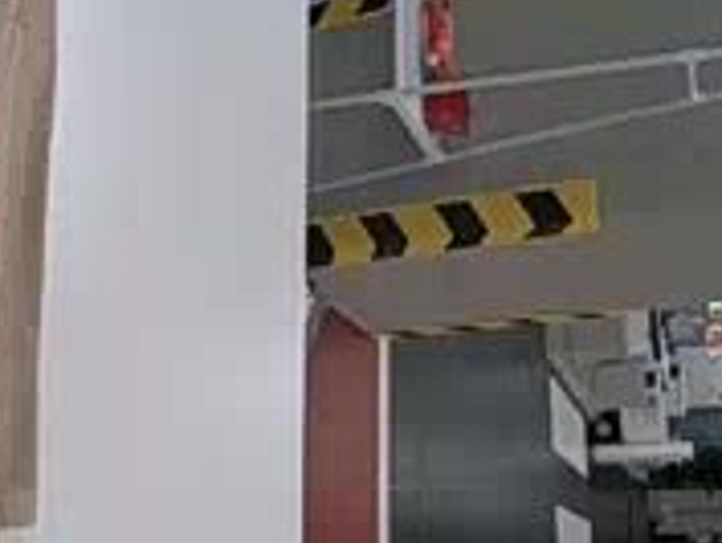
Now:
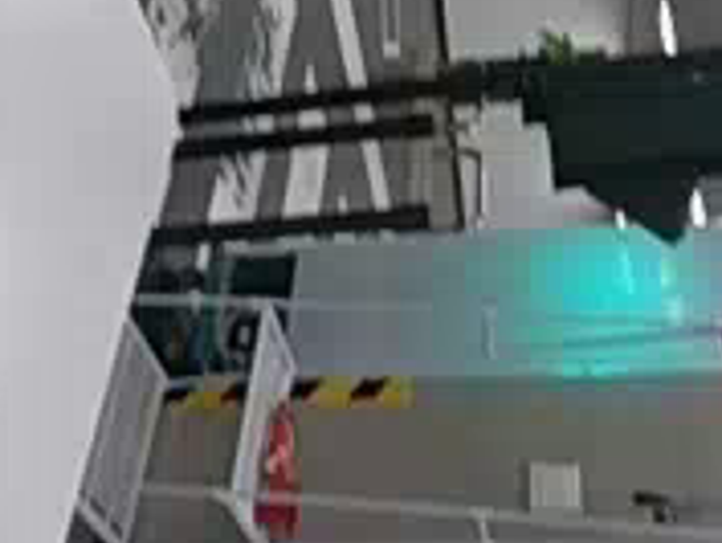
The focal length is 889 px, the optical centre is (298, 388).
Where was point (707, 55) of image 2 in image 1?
out of view
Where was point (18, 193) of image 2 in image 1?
out of view
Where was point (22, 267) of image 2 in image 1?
out of view
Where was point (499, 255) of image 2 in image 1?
out of view
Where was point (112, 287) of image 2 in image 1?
out of view
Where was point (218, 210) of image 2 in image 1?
out of view
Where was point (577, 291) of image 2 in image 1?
out of view
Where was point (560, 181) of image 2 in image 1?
out of view
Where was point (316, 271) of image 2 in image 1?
out of view
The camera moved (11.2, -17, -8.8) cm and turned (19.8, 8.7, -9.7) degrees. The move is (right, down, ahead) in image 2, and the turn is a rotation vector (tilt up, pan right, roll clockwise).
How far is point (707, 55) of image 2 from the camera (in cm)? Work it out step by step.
Match in image 1: out of view, so can't triangulate
Depth by eye ≈ 183.4 cm
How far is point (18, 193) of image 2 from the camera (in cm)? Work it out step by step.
Match in image 1: out of view, so can't triangulate
Depth by eye ≈ 54.3 cm
